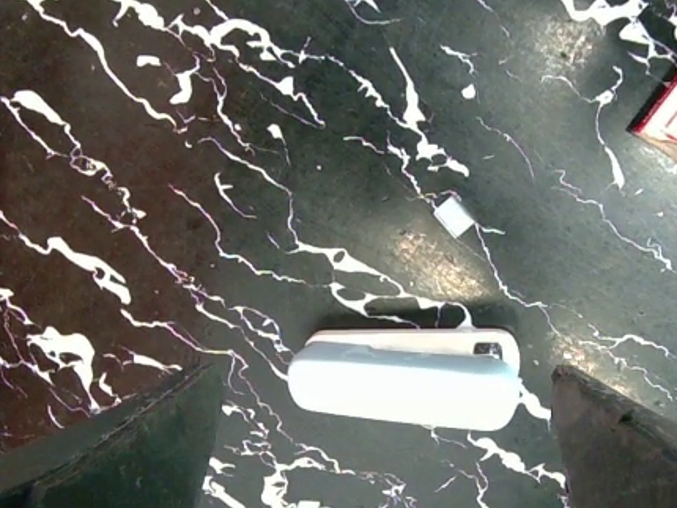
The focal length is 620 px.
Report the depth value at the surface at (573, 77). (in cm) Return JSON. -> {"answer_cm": 25.9}
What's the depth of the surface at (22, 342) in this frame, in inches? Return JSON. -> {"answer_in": 14.0}
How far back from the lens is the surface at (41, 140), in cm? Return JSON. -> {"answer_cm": 32.2}
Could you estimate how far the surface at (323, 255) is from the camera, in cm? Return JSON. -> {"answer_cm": 30.4}
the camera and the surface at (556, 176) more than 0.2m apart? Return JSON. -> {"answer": true}
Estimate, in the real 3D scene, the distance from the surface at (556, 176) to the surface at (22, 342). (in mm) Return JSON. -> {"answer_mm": 300}
